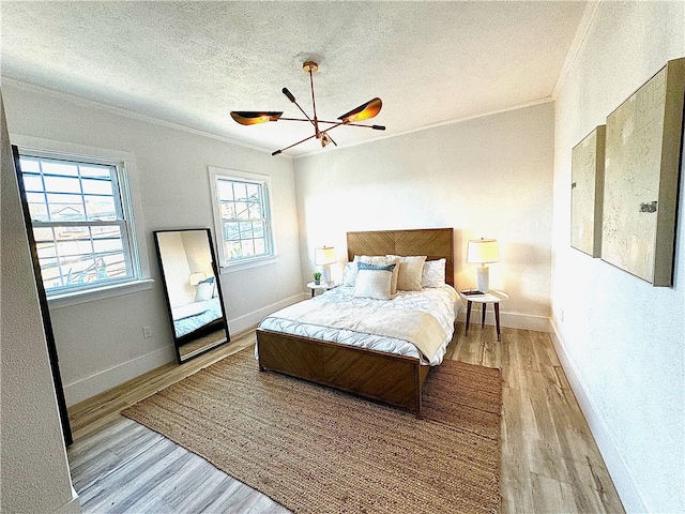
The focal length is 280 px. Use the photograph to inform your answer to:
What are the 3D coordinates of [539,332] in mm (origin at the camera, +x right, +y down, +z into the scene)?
(2281, 872, 3217)

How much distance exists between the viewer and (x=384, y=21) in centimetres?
168

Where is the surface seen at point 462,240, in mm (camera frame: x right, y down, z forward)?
(1549, -213, 3582)

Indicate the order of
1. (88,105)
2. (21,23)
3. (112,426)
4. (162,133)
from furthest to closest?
(162,133) → (88,105) → (112,426) → (21,23)

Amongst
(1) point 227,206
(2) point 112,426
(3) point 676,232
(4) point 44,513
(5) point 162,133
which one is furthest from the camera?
(1) point 227,206

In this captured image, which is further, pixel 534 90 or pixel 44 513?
pixel 534 90

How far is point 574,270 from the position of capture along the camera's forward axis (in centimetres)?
222

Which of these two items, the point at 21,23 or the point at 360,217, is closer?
the point at 21,23

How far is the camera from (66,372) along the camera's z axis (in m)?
2.31

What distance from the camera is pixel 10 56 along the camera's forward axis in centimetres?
179

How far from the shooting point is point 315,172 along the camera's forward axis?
15.0 feet

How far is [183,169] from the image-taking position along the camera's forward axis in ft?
10.5

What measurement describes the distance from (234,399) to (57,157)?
8.15 ft

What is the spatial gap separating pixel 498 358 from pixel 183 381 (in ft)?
9.91

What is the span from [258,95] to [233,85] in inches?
9.8

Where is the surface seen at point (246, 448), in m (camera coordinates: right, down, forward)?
(-0.62, 1.23, 1.79)

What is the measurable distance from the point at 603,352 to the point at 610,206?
857 mm

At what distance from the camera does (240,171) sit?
3.83 m

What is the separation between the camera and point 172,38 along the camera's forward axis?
172 centimetres

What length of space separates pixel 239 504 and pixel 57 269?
237 cm

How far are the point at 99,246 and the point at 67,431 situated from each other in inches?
59.4

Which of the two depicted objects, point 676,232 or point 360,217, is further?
point 360,217

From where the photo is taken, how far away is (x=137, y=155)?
110 inches
